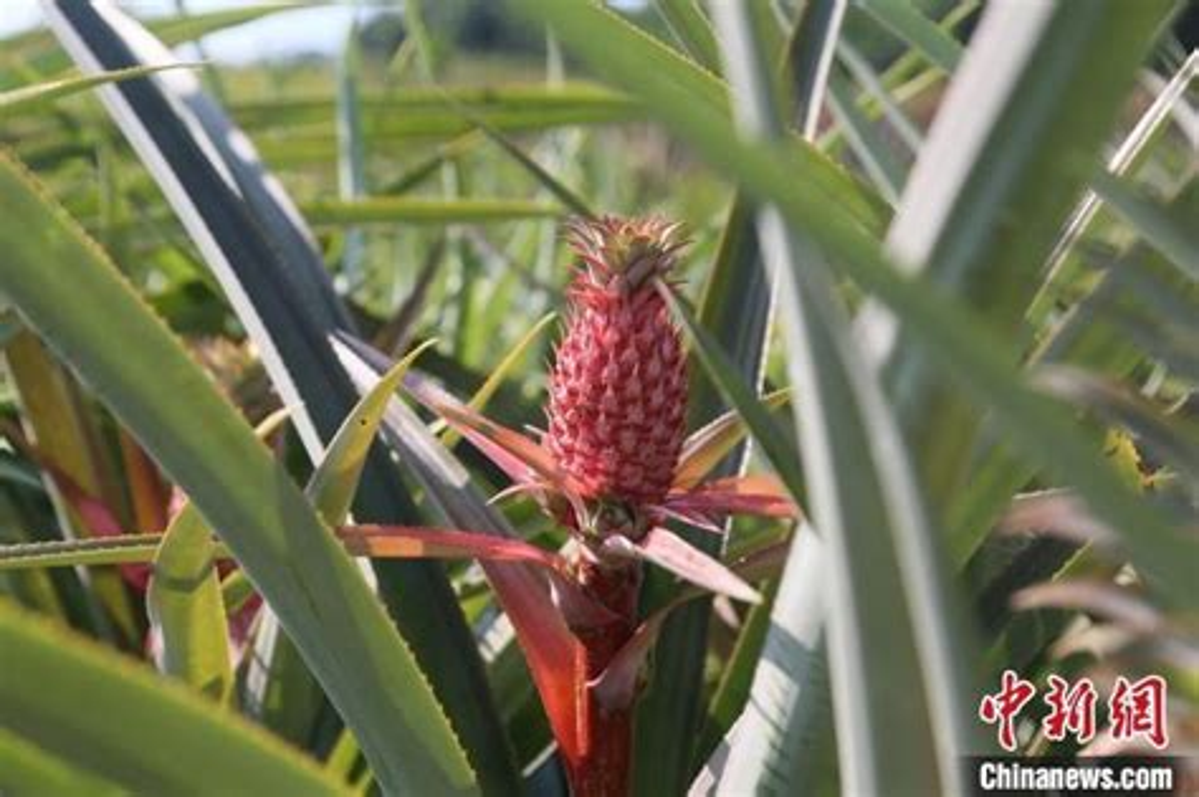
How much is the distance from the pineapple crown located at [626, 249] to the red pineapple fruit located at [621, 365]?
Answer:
5.0 centimetres.
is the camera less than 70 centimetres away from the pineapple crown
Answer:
Nope.
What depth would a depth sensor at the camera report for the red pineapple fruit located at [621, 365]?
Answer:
97.2 centimetres.
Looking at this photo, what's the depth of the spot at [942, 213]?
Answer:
67.8 centimetres.
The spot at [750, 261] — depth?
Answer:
117.0 centimetres.
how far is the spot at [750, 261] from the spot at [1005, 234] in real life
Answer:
49.1 centimetres.
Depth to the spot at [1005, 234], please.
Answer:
68.2 centimetres.
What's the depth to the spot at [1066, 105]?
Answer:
64.9 centimetres.
